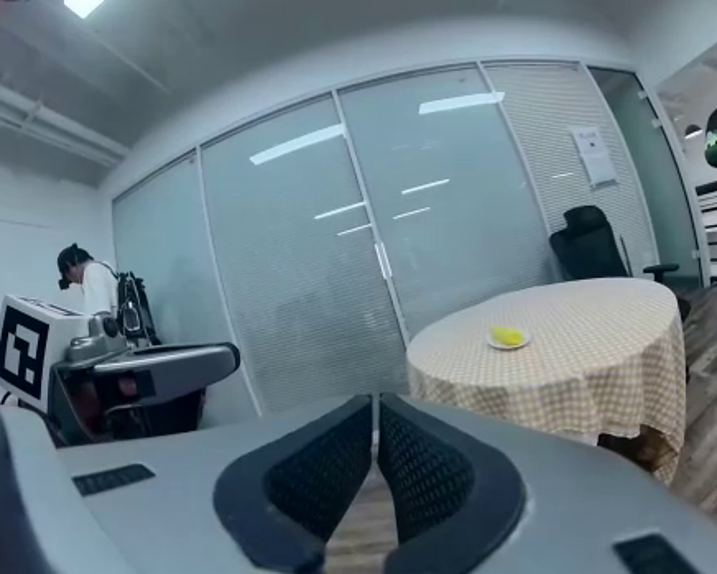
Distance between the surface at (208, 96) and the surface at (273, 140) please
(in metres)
0.84
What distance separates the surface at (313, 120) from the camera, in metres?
1.46
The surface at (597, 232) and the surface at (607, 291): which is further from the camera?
surface at (597, 232)
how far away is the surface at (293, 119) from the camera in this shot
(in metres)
1.47
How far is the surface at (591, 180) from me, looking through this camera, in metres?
1.25
